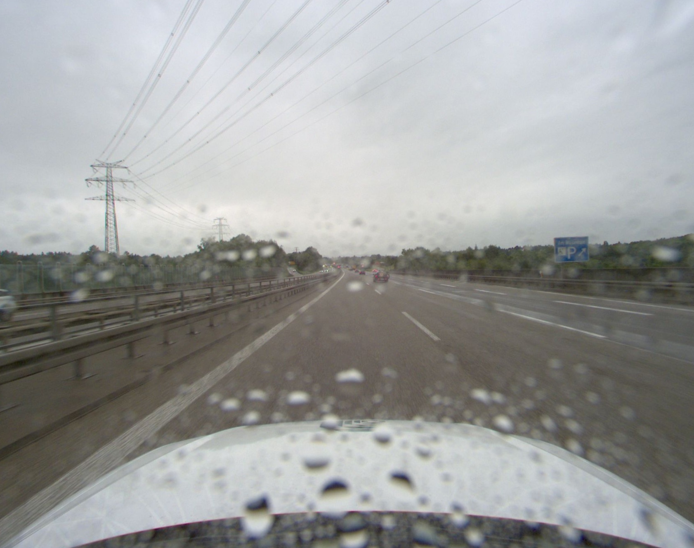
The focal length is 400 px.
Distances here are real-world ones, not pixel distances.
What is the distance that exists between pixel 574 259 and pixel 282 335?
25.3 metres

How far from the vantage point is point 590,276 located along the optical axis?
25762mm

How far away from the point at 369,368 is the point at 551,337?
4937 mm

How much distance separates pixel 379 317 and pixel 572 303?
925 centimetres

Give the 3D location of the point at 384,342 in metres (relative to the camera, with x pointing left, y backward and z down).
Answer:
(-0.80, -8.66, 1.45)

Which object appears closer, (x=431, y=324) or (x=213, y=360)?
(x=213, y=360)

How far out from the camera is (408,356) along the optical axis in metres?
7.24

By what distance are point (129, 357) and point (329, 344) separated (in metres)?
3.77

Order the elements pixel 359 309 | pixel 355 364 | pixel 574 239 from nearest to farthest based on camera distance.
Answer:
1. pixel 355 364
2. pixel 359 309
3. pixel 574 239

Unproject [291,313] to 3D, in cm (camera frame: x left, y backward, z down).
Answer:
(212, -1535, 149)

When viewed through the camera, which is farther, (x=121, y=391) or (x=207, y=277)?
(x=207, y=277)

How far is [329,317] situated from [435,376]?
318 inches

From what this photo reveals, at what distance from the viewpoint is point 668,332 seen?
366 inches

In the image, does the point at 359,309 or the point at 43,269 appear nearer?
the point at 359,309

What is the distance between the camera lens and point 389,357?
7.22 meters

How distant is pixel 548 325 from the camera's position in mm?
11021

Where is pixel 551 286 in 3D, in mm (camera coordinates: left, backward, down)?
(-15574, -30547, 932)

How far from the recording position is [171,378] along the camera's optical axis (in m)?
6.05

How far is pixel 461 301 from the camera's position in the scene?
1962 centimetres

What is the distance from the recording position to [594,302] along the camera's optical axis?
17707mm

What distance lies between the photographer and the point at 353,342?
28.9 feet

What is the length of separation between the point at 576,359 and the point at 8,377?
7.84 meters

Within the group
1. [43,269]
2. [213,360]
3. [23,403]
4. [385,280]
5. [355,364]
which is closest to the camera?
[23,403]
